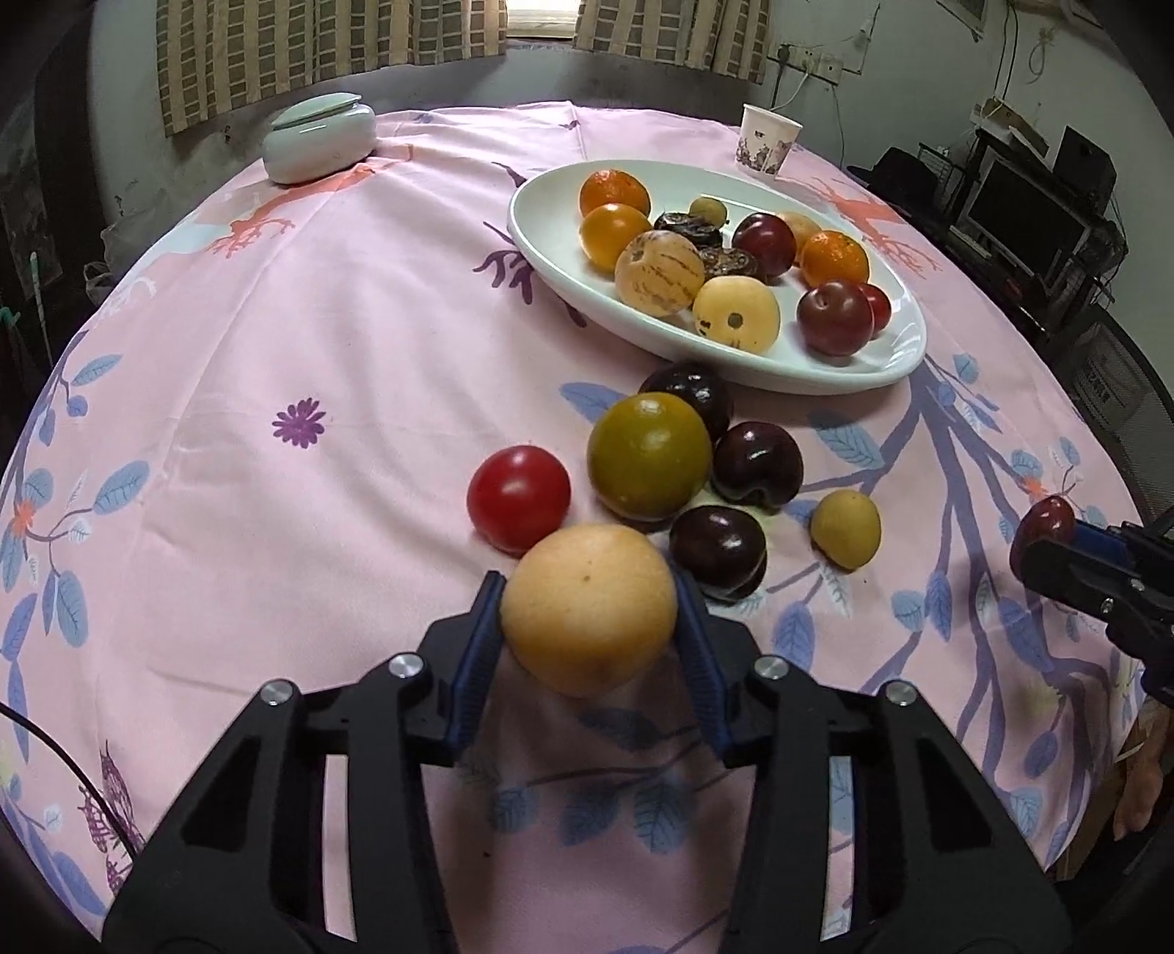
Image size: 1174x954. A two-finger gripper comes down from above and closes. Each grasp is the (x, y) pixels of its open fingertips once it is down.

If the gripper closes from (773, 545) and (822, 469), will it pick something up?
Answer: No

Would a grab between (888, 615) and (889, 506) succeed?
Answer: No

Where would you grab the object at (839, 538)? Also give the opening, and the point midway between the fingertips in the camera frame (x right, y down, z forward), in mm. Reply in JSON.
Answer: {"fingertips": [[831, 610], [838, 476]], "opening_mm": 58, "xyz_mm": [90, 26, 144]}

